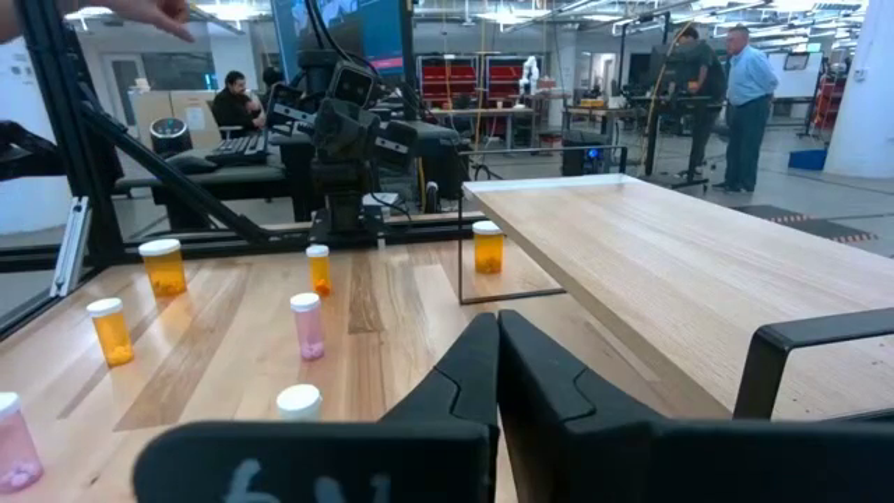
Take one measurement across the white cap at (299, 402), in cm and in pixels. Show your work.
Real size ≈ 2.6 cm
Endpoints: (277, 402), (320, 402)
Apparent size = 320 - 277 = 43 px
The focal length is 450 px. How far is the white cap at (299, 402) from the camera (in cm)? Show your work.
Depth = focal length · real size / apparent size = 450 · 2.6 / 43 = 27.2 cm
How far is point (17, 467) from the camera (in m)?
0.299
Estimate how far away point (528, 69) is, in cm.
383.9
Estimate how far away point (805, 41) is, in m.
4.303
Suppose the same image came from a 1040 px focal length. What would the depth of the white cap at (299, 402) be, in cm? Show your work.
Depth = focal length · real size / apparent size = 1040 · 2.6 / 43 = 62.9 cm
